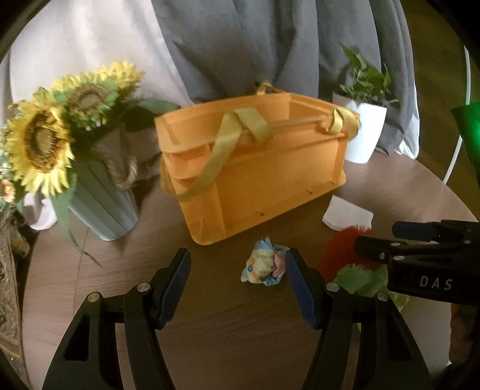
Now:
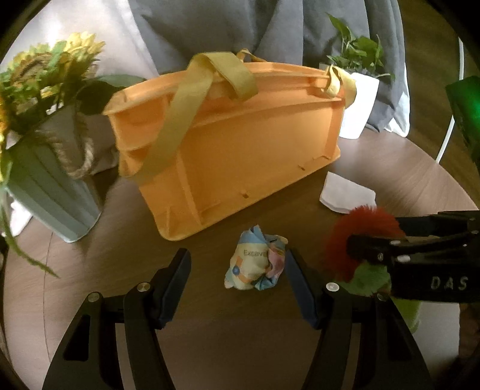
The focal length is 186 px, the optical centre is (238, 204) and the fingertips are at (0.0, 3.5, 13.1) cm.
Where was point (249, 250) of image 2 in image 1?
[261, 254]
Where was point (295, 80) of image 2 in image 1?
[304, 124]
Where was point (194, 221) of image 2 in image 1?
[221, 231]
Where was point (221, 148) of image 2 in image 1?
[245, 178]
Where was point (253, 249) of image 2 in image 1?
[264, 253]
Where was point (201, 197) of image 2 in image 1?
[227, 213]
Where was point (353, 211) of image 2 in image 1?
[343, 230]
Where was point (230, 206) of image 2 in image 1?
[249, 221]
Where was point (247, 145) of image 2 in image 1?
[264, 175]
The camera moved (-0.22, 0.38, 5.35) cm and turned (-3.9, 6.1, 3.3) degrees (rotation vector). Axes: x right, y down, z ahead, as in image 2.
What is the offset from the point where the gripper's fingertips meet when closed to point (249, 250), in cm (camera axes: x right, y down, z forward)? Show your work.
Match in image 1: (261, 254)
Lens distortion: too large to triangulate
Depth: about 12.8 cm
Right of the camera = (x - centre x) * depth / focal length = (249 - 238) * 12.8 / 186 = 0.8 cm
Down from the camera = (y - centre y) * depth / focal length = (250 - 204) * 12.8 / 186 = 3.2 cm
Offset = (right, down, depth) - fingertips = (0.8, 3.2, 12.8) - (0.0, 3.5, 13.1) = (0.8, -0.3, -0.3) cm
Would the fingertips close on that exact spot? yes
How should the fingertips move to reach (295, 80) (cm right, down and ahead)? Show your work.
Match in image 1: (304, 124)
Lens distortion: too large to triangulate
Depth: about 13.1 cm
Right of the camera: about 5.0 cm
Down from the camera: about -10.9 cm
Offset = (right, down, depth) - fingertips = (5.0, -10.9, 13.1) - (0.0, 3.5, 13.1) = (5.0, -14.4, 0.0) cm
Would the fingertips close on that exact spot? no
